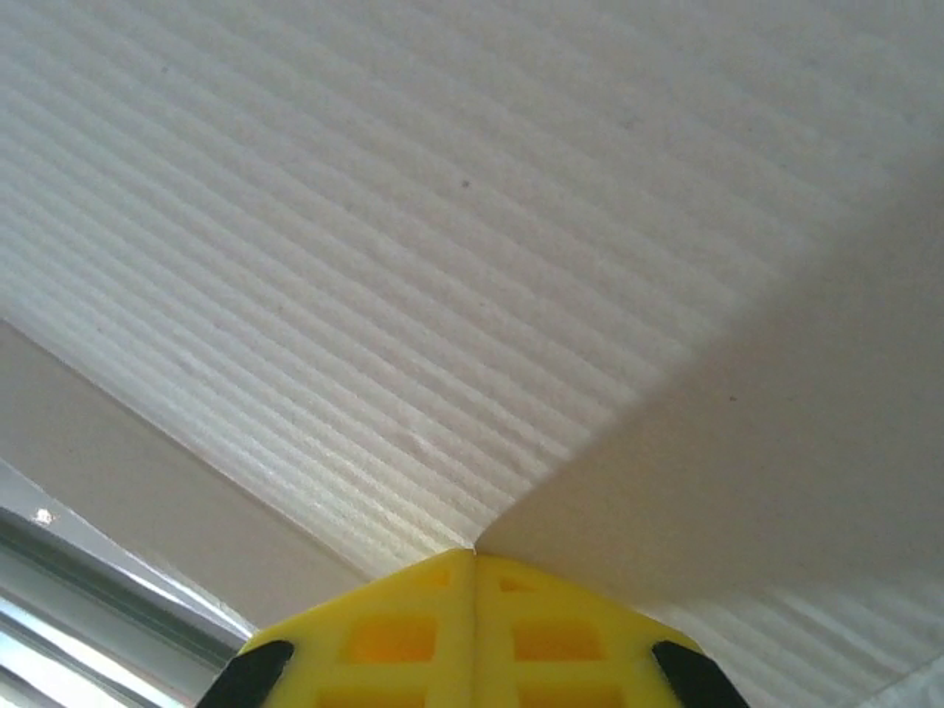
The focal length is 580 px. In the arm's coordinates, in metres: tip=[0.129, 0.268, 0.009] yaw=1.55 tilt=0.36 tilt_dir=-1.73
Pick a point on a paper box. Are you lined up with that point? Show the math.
Paper box: at (443, 266)
Going straight down, the gripper lands at: (476, 581)
Error right in the image ~ -0.001 m
Error up in the image ~ 0.053 m
Image right, in the arm's axes = (cos(yaw), sin(yaw)) = (cos(1.55), sin(1.55)) = (0.021, 1.000)
Image up, in the arm's axes = (-sin(yaw), cos(yaw)) = (-1.000, 0.021)
Move = error right * image right + error up * image up = -0.001 * (0.021, 1.000) + 0.053 * (-1.000, 0.021) = (-0.053, 0.000) m
Target = tip + move = (0.129, 0.268) + (-0.053, 0.000) = (0.076, 0.268) m
Length of the move = sqrt((-0.053)**2 + 0.000**2) = 0.053 m
Lined up (within 0.02 m)? 0.053 >= 0.02, so no
